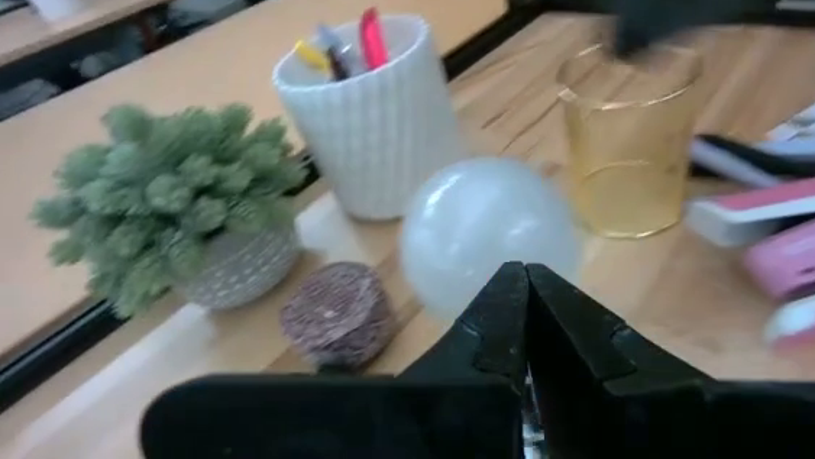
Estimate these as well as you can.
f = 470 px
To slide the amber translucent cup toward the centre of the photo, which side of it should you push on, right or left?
Right
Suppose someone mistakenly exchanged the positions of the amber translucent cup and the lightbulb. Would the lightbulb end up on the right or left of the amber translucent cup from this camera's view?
Right
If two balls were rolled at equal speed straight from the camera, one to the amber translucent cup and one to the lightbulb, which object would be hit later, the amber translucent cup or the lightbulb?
The amber translucent cup
